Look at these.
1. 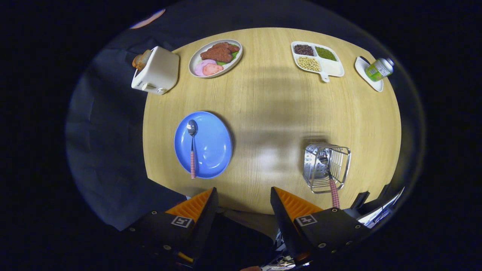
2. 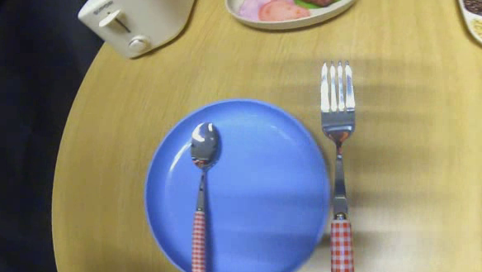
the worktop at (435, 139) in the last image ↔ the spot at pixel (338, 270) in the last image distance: 20.0 centimeters
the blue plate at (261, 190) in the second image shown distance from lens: 26.8 centimeters
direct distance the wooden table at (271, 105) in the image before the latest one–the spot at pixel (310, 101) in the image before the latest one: 10.3 centimeters
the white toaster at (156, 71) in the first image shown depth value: 26.7 centimeters
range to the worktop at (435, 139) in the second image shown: 22.6 centimeters
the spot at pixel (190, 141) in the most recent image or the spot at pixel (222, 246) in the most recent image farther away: the spot at pixel (190, 141) in the most recent image
